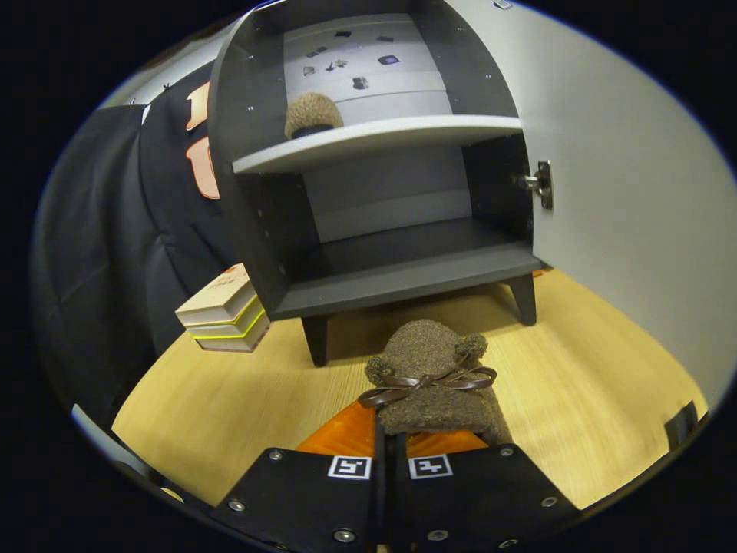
dark grey shoe cabinet position in the image:
412,273
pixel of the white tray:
Not in view.
depth at pixel 504,170 (inches):
10.9
